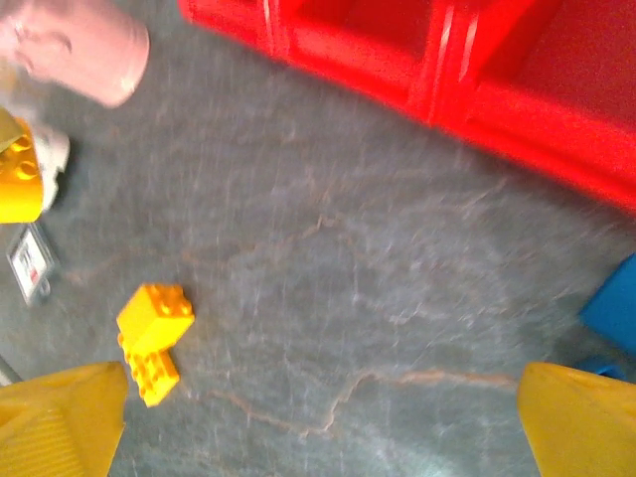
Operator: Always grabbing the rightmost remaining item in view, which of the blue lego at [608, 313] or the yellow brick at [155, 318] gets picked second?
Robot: the yellow brick
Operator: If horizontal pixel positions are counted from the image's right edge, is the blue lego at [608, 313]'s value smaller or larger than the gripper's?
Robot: smaller
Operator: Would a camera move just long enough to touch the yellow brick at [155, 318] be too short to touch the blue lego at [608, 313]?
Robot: no
